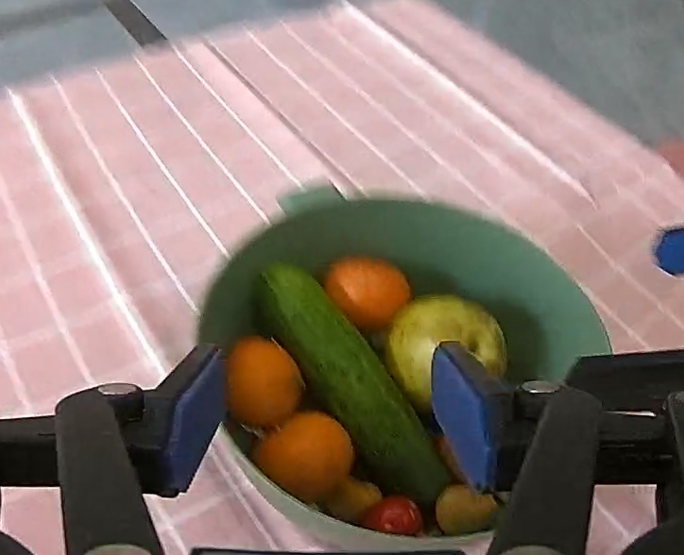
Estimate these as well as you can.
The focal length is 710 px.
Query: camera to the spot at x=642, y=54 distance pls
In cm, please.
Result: 158.0
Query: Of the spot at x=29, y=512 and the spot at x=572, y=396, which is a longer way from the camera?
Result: spot at x=29, y=512
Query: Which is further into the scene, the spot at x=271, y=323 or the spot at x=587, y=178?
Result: spot at x=587, y=178
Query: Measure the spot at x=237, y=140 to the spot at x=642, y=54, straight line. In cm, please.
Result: 141.7
